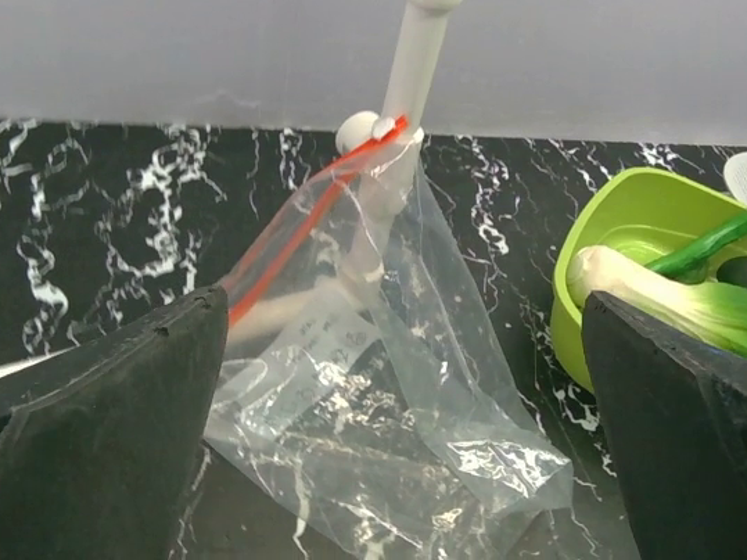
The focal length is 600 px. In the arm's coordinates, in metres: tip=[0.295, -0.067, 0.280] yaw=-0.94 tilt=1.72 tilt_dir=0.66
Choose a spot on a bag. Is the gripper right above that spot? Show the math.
Bag: pixel (372, 420)
Where the gripper would land: below the image
Gap right in the image ≈ 0.035 m
Gap up in the image ≈ 0.131 m
Image right, in the arm's axes = (cos(yaw), sin(yaw)) = (cos(-0.94), sin(-0.94)) = (0.590, -0.808)
Image up, in the arm's axes = (-sin(yaw), cos(yaw)) = (0.808, 0.590)
Move = gap right · image right + gap up · image up = 0.035 · (0.590, -0.808) + 0.131 · (0.808, 0.590) = (0.126, 0.049) m
New position = tip + move = (0.295, -0.067) + (0.126, 0.049) = (0.421, -0.018) m
Length of the move = √(0.126² + 0.049²) = 0.135 m
Lined up (within 0.02 m)? 0.135 ≥ 0.02, so no
